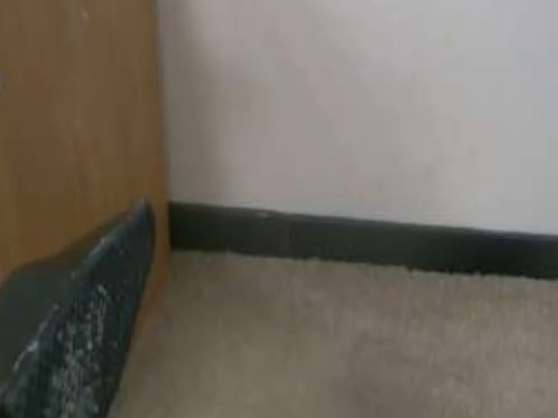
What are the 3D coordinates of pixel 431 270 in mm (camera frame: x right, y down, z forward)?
(208, 63, 726)

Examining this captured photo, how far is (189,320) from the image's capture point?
0.667 m

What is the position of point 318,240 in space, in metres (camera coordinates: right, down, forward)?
(0.054, 0.031, 0.732)

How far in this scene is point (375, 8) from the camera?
0.605m

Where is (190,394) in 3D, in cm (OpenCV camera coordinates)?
(-9.4, 14.8, 59.0)

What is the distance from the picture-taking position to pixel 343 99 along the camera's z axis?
0.657m

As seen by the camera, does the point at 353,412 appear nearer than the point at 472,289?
Yes

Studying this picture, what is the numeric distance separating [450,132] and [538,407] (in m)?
0.260

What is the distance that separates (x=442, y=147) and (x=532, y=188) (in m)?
0.127

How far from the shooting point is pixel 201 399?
58.6 centimetres

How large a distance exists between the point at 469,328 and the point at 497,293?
0.238 ft

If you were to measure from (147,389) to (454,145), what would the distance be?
417 millimetres

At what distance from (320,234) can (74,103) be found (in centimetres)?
35.5

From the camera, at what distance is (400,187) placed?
2.275 ft

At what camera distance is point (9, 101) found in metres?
0.387

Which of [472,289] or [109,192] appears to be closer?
[109,192]

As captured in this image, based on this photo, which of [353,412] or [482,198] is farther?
[482,198]

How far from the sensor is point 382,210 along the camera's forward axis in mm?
711

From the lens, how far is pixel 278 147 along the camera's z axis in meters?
0.697

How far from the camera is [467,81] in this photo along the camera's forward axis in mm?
622

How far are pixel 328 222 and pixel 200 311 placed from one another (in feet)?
0.613
